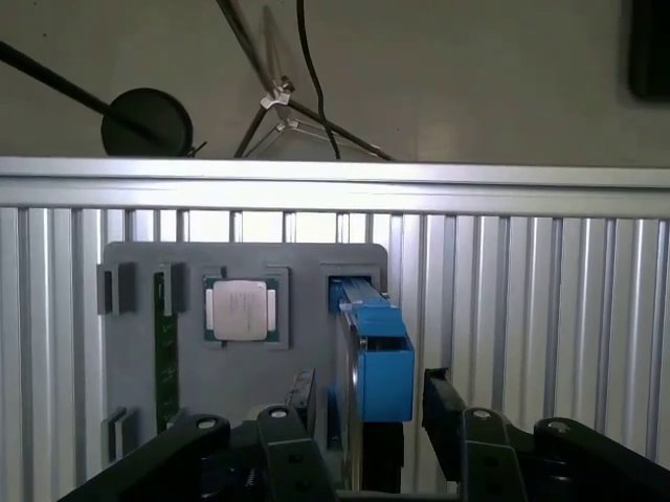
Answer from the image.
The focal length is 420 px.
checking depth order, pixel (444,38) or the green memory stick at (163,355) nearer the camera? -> The green memory stick at (163,355).
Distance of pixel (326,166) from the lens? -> Maybe 30.6 cm.
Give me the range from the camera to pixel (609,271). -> Close to 31.5 cm.
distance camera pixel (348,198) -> 30.9 cm from the camera.
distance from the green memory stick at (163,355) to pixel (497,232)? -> Close to 25.9 cm.
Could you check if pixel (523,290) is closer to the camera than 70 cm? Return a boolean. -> True
